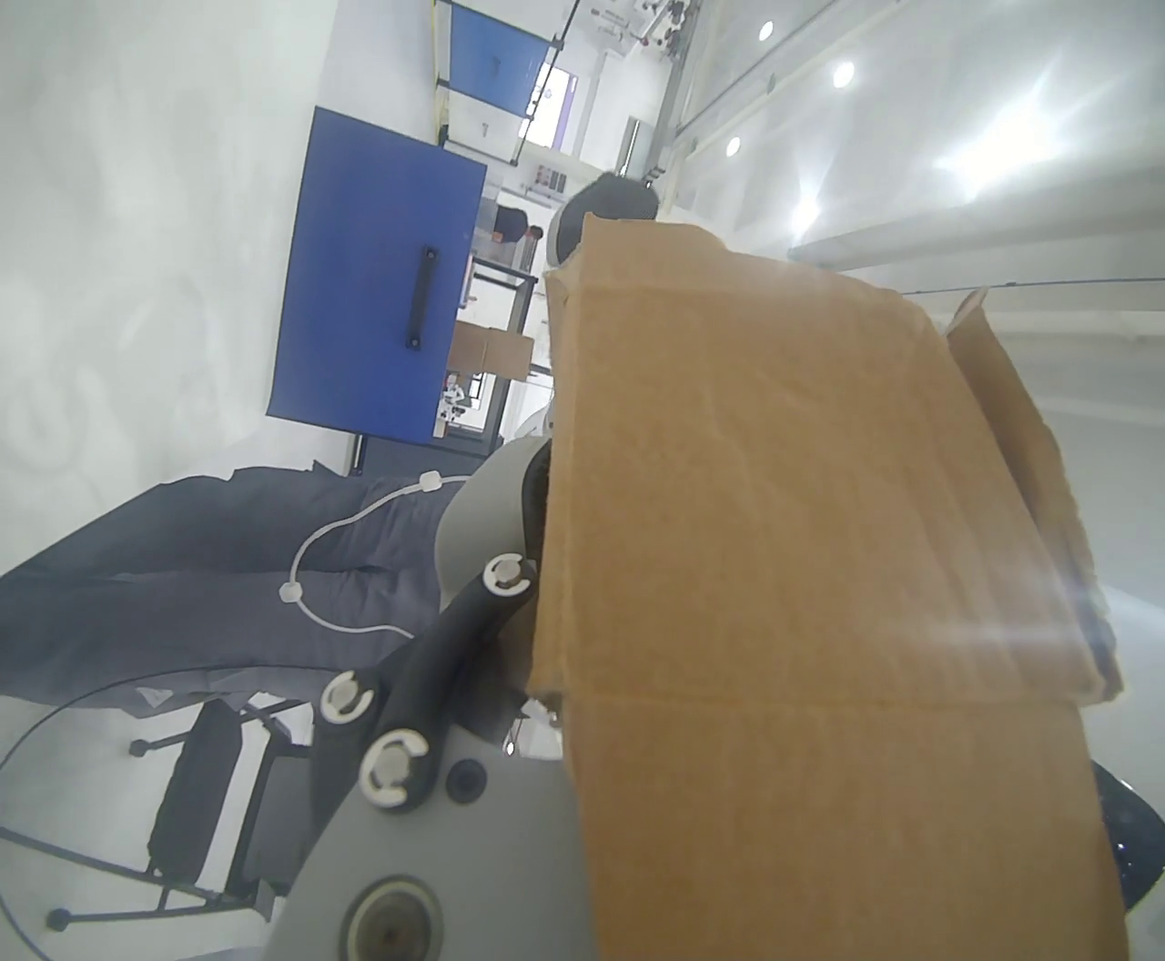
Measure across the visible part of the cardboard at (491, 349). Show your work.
Actual span ≈ 7.7 cm
Edges: (487, 372), (496, 328)
Span in pixels = √((496 - 487)² + (372 - 328)²) = 45 px
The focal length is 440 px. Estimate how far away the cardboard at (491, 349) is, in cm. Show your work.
Depth = focal length · actual span / span in pixels = 440 · 7.7 / 45 = 75.3 cm
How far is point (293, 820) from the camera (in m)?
1.28
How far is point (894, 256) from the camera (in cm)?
418.0
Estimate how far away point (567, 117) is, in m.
5.36
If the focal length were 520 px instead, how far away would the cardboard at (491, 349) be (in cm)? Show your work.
Depth = focal length · actual span / span in pixels = 520 · 7.7 / 45 = 89.0 cm
